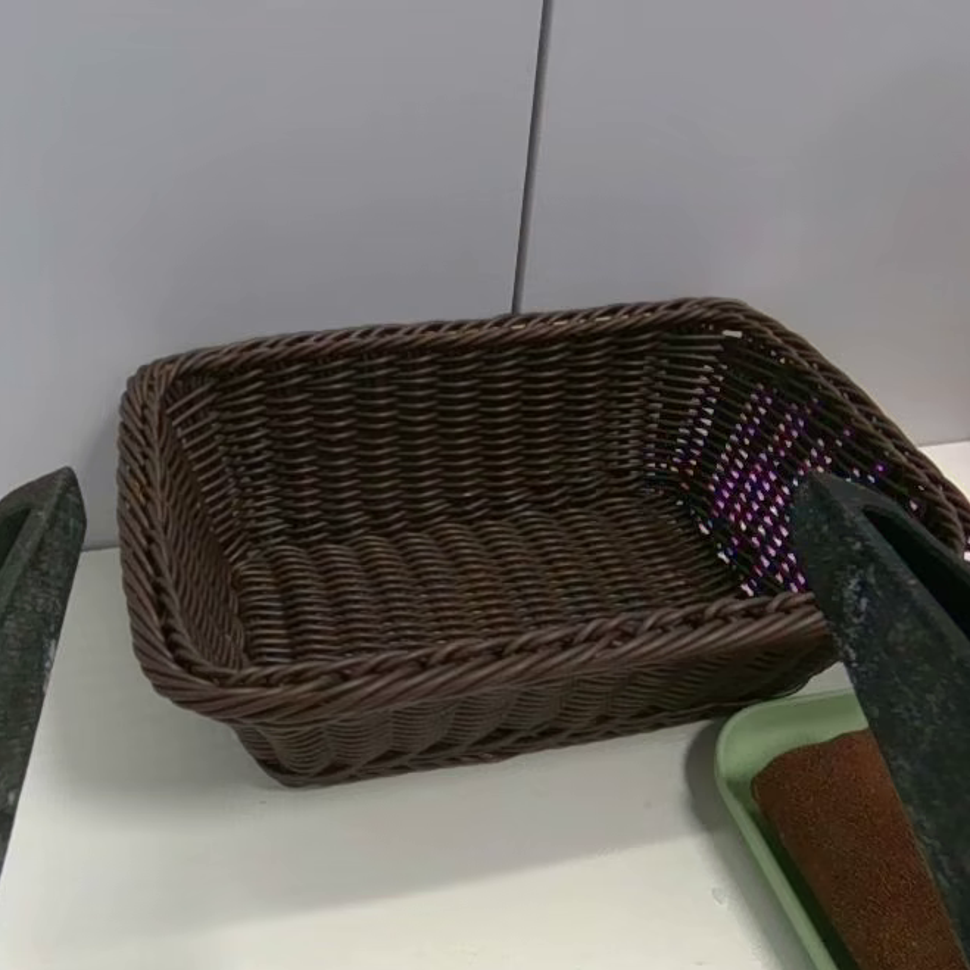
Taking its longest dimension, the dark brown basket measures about 29.8 cm.
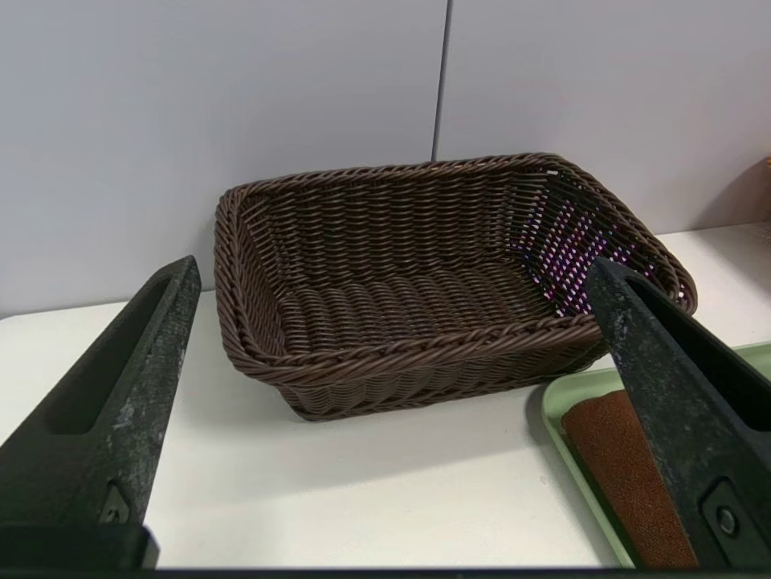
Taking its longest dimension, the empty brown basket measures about 29.8 cm.
